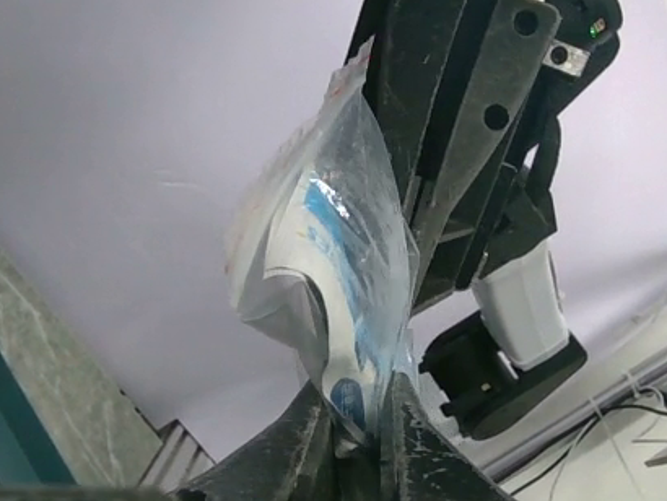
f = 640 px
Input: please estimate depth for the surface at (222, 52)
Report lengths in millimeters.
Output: Maybe 793 mm.
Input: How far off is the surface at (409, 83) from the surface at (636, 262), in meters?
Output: Close to 0.76 m.
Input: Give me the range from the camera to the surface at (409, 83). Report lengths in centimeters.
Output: The surface at (409, 83) sits about 19 cm away.
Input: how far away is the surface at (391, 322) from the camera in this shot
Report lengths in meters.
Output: Looks like 0.15 m.
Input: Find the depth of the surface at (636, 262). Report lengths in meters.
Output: It's 0.84 m away.
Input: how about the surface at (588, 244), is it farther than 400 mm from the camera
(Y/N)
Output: Y
